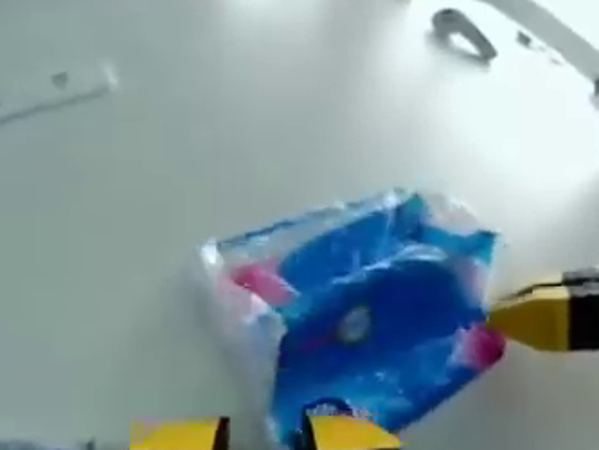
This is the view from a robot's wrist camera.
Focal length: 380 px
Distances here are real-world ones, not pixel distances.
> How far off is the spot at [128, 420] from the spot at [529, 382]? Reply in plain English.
The distance is about 8 inches.
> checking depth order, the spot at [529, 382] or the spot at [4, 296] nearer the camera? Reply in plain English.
I'd say the spot at [4, 296].
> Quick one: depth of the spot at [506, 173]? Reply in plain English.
The spot at [506, 173] sits about 12 inches away.
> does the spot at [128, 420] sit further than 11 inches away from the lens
no
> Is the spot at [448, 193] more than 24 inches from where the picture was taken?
no
